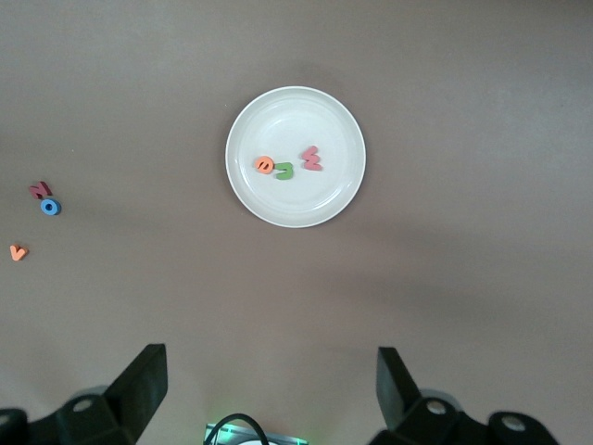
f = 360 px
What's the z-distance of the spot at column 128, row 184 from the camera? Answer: Around 543 millimetres.
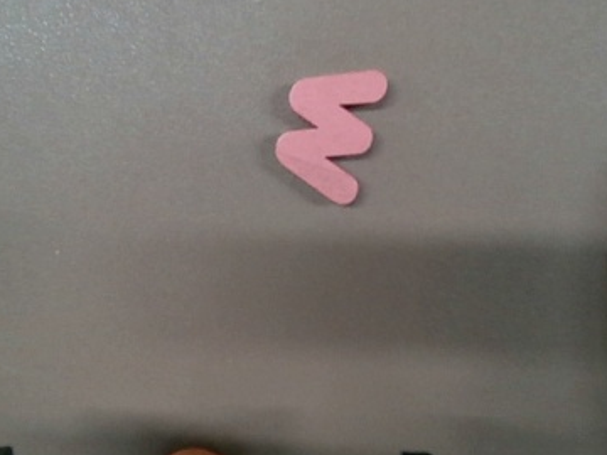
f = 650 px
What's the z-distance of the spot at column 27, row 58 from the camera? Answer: Around 175 millimetres.
